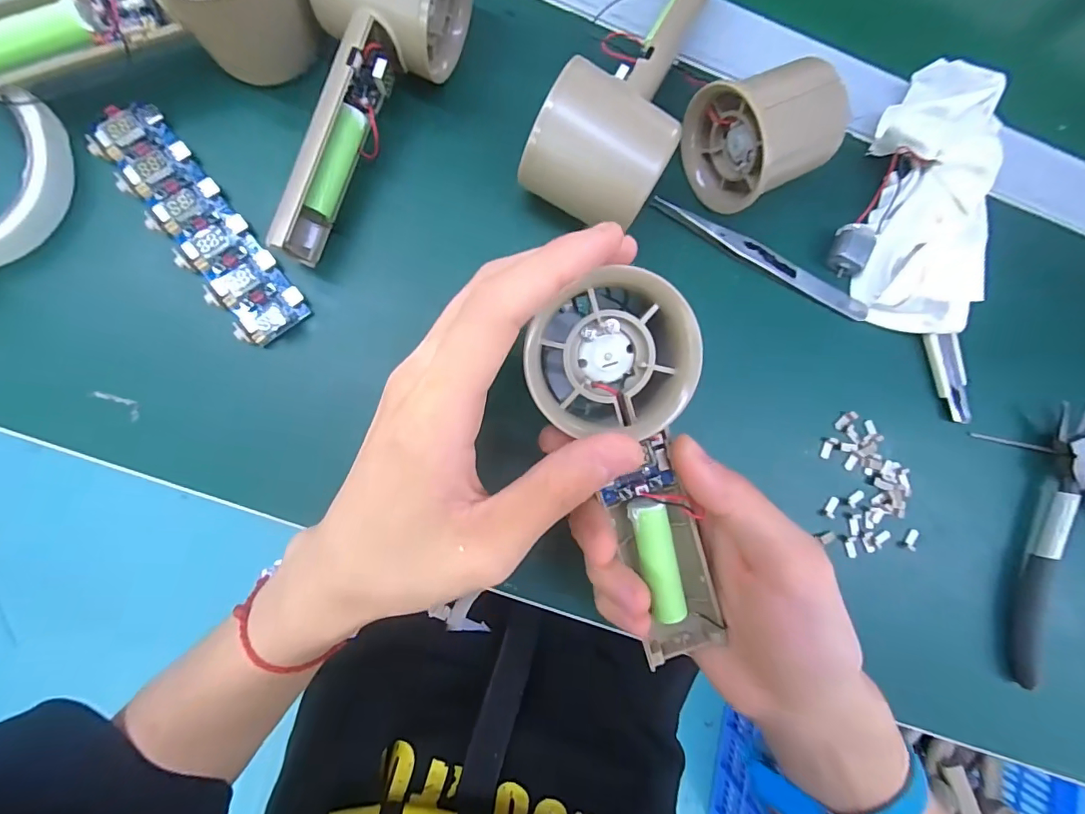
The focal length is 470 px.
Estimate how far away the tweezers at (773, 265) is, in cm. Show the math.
Edge pixels: (655, 196), (865, 317)
True span parallel to the image plane ~ 13.0 cm
Apparent span = sqrt((865 - 655)**2 + (317 - 196)**2) = 242 px
Distance = focal length * true span / apparent span = 470 * 13.0 / 242 = 25.2 cm
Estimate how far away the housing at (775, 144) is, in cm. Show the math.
Edge pixels: (684, 172), (843, 83)
True span parallel to the image plane ~ 8.9 cm
Apparent span = sqrt((843 - 684)**2 + (172 - 83)**2) = 182 px
Distance = focal length * true span / apparent span = 470 * 8.9 / 182 = 23.0 cm
